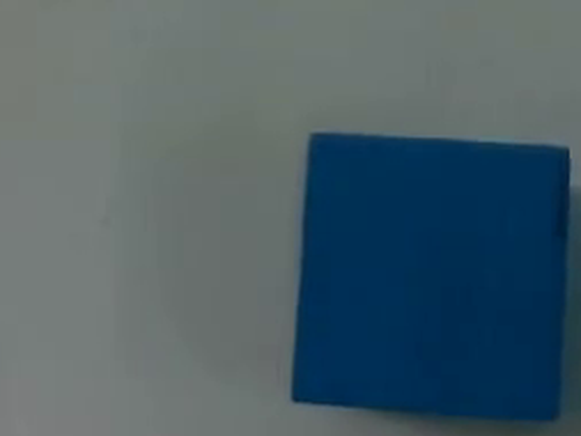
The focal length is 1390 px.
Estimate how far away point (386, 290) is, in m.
0.257
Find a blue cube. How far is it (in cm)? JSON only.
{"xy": [432, 278], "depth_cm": 25.6}
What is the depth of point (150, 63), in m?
0.319
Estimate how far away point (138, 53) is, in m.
0.319
